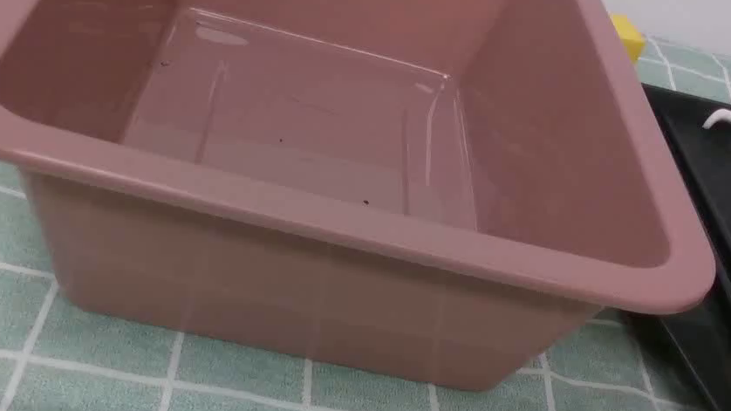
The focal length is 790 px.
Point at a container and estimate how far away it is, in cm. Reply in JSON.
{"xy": [293, 200], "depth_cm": 20.1}
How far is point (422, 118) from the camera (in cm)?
41.5
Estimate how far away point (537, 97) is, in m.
0.350
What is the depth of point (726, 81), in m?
0.554
